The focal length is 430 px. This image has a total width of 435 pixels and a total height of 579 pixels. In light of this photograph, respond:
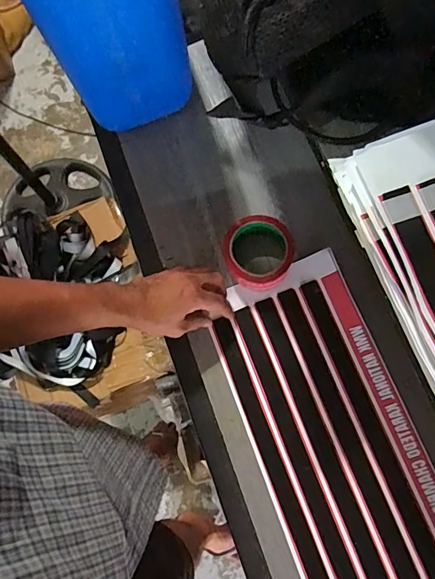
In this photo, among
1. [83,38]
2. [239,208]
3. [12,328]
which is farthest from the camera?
[239,208]

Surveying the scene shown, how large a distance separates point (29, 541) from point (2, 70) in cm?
203.7

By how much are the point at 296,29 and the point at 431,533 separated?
59.6 centimetres

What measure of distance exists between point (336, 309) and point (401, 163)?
324mm

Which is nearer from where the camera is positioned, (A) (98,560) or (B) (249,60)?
(B) (249,60)

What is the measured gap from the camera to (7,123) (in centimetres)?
173.0

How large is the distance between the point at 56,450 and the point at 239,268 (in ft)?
1.08

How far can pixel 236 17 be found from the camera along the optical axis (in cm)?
29.7

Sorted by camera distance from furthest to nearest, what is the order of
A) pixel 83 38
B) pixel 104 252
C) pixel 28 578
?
1. pixel 104 252
2. pixel 83 38
3. pixel 28 578

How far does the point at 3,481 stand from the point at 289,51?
1.187 ft

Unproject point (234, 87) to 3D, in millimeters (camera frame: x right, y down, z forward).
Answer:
(12, -146, 308)

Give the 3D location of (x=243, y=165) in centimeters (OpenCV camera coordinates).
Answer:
(4.1, -19.9, 68.3)

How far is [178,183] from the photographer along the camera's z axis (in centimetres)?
67.7

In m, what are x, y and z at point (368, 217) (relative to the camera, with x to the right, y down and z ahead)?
(0.111, -0.053, 0.314)

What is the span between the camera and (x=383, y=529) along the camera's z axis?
1.883 feet

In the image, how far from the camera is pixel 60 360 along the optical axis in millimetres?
1014

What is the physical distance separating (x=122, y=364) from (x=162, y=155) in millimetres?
533

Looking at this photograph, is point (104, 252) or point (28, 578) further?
point (104, 252)

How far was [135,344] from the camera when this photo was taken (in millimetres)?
1035

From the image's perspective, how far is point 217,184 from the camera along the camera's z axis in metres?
0.68

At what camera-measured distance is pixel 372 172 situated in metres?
0.31

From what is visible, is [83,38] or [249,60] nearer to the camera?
[249,60]

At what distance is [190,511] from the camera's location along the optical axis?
1311 millimetres
